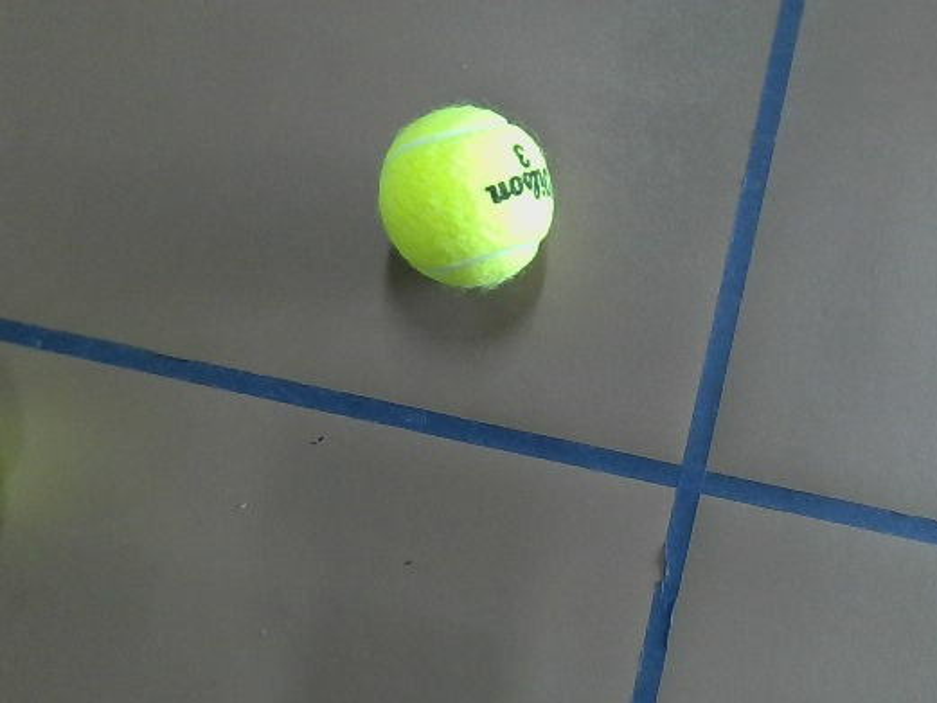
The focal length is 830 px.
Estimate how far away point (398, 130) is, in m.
0.366
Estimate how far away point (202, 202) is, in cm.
36.5
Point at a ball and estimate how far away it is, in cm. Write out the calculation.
Position in the image: (464, 180)
Edge pixels: (466, 105), (466, 288)
Span in the image = 288 - 105 = 183 px
Actual span ≈ 6.7 cm
Distance from the camera = focal length * actual span / span in the image = 830 * 6.7 / 183 = 30.4 cm
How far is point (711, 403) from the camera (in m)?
0.356
